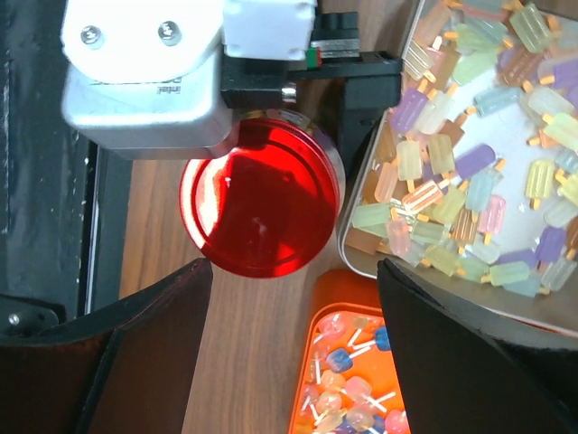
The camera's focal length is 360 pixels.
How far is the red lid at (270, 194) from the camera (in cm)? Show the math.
Actual span ≈ 6.1 cm
Edges: (200, 249), (324, 153)
Span in pixels = √((324 − 200)² + (249 − 153)²) = 157 px
Depth = focal length × actual span ÷ span in pixels = 360 × 6.1 ÷ 157 = 14.0 cm
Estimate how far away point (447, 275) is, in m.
0.272
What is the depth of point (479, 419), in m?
0.070
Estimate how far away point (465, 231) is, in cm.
26.2
